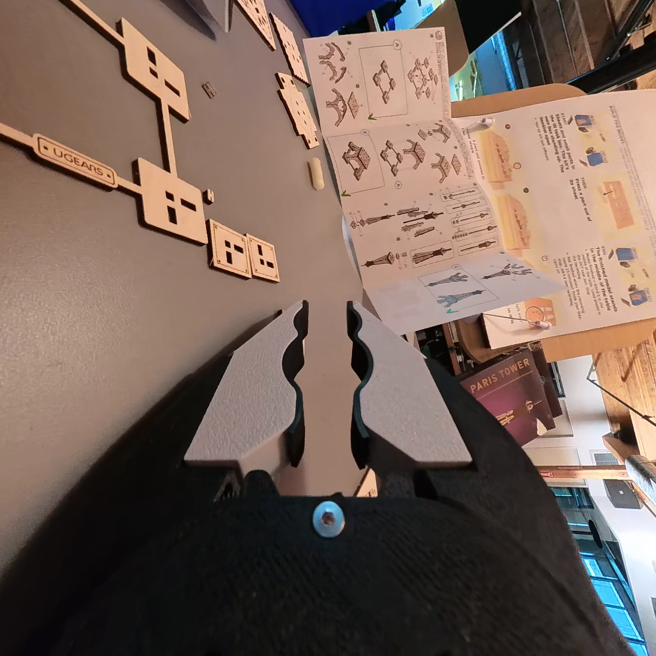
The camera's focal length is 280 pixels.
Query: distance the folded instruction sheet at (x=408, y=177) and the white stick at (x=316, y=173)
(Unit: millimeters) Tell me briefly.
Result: Around 124mm, point to point.
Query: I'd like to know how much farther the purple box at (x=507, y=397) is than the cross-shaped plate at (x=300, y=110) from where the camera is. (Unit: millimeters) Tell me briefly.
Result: 41mm, approximately.
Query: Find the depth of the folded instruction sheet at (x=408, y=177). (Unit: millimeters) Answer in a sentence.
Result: Its depth is about 306mm.
